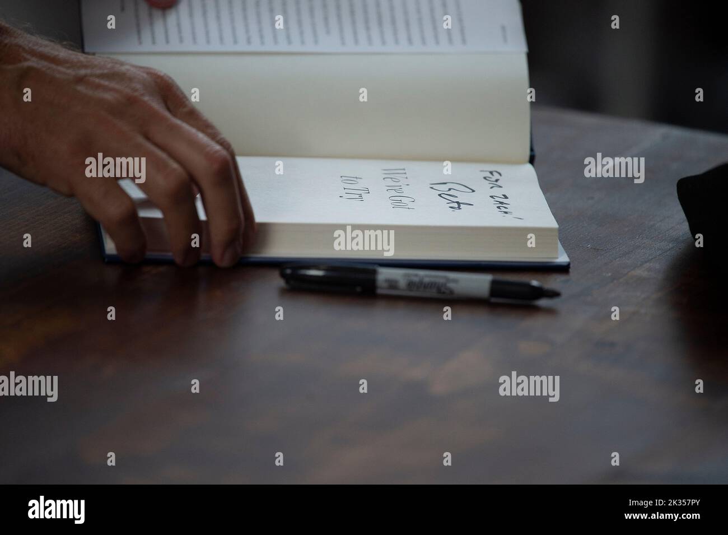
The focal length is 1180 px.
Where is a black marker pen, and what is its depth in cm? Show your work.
Pixel: (411, 283)
Opposite edges: (280, 274), (560, 292)
Size in pixels = √((560 − 280)² + (292 − 274)²) = 281 px
True size ≈ 13.4 cm
Distance = focal length × true size / size in pixels = 1180 × 13.4 / 281 = 56.3 cm
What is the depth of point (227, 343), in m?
0.526
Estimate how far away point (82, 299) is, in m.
0.558
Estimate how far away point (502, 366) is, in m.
0.515
